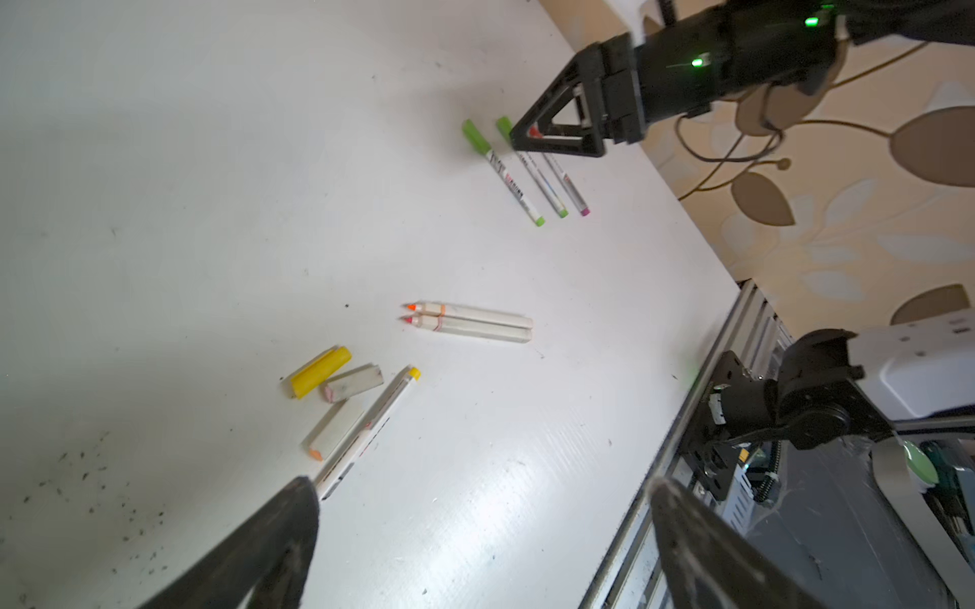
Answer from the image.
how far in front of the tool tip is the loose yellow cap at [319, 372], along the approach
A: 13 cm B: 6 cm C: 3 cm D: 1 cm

A

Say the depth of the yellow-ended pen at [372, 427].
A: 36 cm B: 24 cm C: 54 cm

B

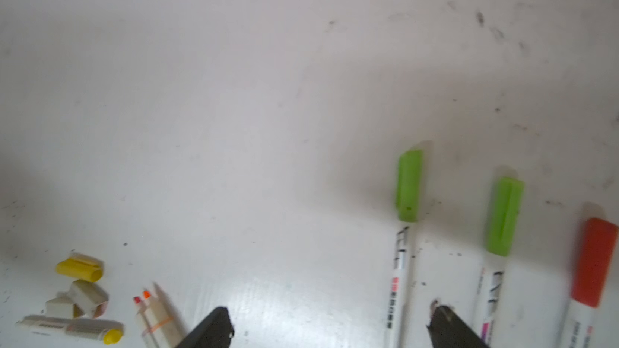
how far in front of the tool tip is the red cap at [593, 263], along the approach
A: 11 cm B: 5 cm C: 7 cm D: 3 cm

D

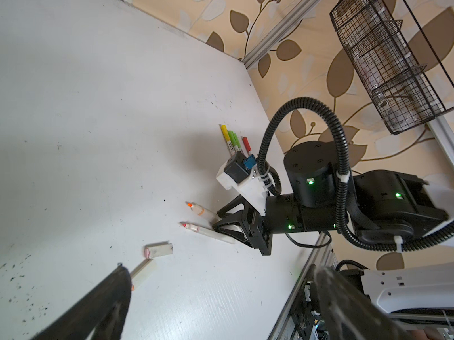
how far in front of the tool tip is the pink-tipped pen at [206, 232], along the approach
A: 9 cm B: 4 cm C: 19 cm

C

